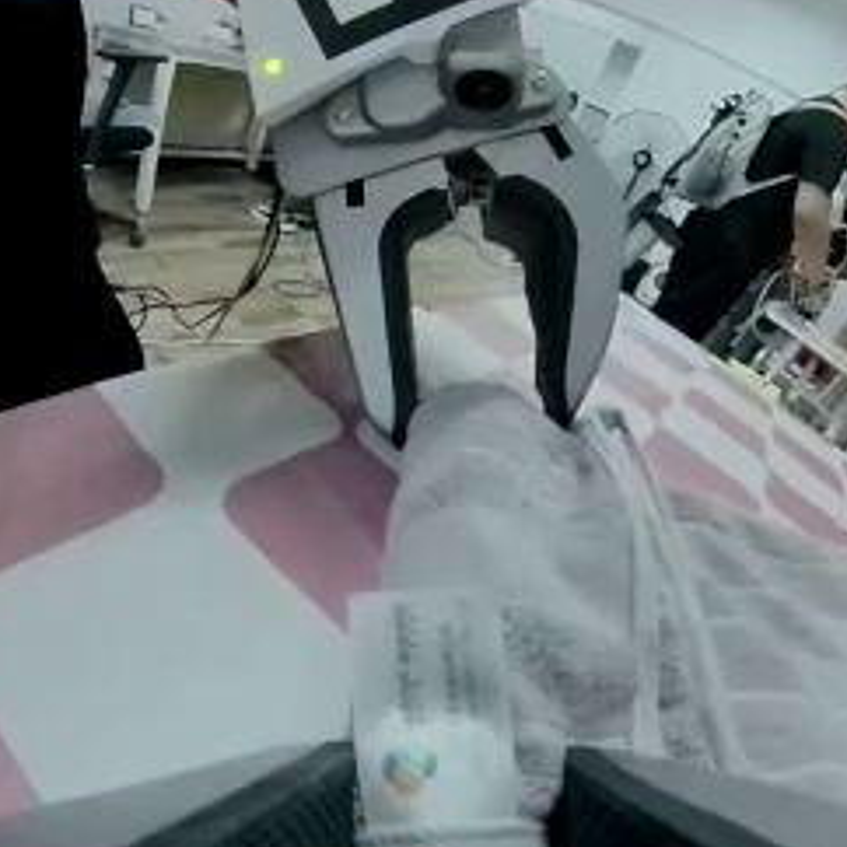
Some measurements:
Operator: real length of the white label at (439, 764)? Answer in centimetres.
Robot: 5.3 centimetres
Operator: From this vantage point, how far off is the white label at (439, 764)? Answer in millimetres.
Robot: 104 millimetres
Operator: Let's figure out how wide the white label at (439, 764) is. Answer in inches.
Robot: 1.3 inches
